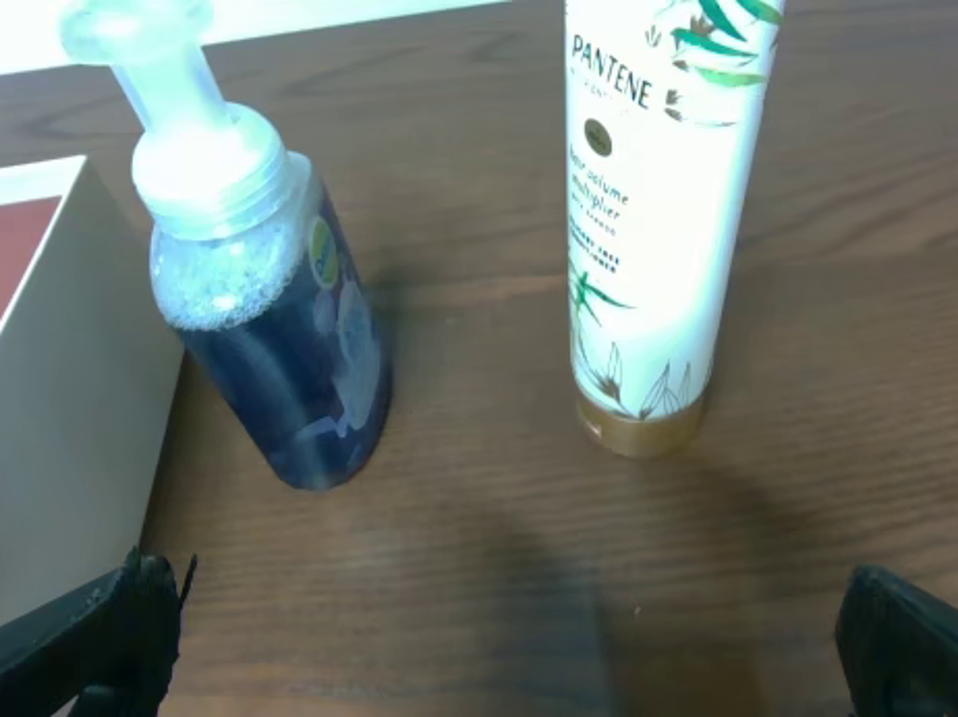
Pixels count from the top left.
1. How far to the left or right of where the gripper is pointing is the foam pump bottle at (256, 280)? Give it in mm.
Roughly 71 mm left.
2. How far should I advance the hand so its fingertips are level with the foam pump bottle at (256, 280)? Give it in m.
0.111 m in the pointing direction.
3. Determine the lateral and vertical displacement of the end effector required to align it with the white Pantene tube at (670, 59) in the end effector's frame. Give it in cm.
Move 3.3 cm right and 7.2 cm up.
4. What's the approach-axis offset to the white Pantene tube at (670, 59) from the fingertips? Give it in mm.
About 80 mm along the axis.
